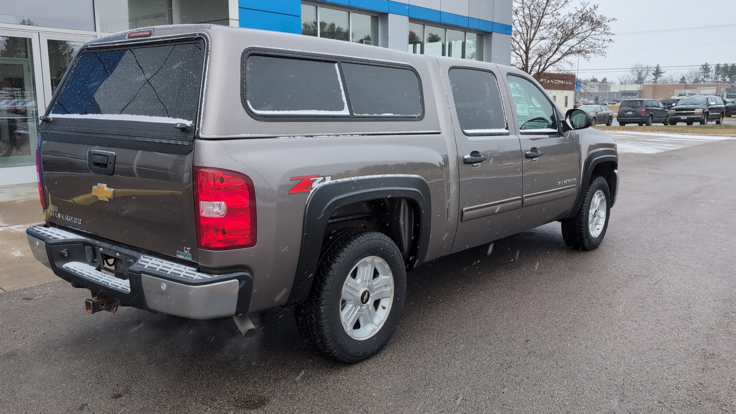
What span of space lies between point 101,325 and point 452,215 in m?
2.62

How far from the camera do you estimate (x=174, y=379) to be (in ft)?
10.8

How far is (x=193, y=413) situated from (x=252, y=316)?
4.65 ft

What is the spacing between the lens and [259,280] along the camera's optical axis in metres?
2.96

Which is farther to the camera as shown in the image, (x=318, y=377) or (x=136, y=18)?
(x=136, y=18)

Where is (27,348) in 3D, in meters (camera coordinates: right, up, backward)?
(-2.18, -0.91, -3.70)

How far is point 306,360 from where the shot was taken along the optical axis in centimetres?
358

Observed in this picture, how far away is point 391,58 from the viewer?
3.85 m

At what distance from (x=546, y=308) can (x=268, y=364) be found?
87.6 inches

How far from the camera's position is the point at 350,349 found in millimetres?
3420

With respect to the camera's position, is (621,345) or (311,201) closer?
(311,201)

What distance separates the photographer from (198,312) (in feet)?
9.06

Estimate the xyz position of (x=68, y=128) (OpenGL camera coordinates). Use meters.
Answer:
(-1.79, 0.47, -3.44)

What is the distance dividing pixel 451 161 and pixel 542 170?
1.35 m

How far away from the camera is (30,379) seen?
329cm

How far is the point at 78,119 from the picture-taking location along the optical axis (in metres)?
3.43

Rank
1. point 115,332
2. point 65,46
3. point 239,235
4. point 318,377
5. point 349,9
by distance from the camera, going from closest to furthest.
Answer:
point 239,235 → point 318,377 → point 115,332 → point 65,46 → point 349,9

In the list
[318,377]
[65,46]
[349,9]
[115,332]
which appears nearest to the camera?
[318,377]

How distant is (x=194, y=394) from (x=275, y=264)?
0.87m

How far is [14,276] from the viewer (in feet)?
16.7

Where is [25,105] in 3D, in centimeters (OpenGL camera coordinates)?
(-602, 178, -1012)

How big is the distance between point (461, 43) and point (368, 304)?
1739 centimetres

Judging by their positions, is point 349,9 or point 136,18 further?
point 349,9
